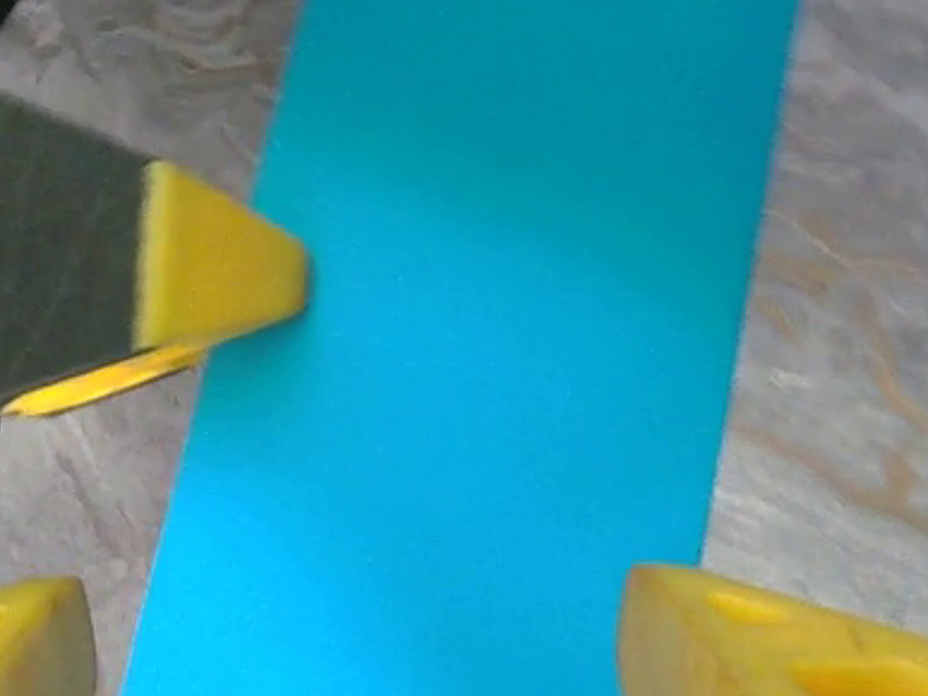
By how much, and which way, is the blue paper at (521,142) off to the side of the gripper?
right by 3.4 cm
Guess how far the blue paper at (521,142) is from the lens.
about 18.5 cm
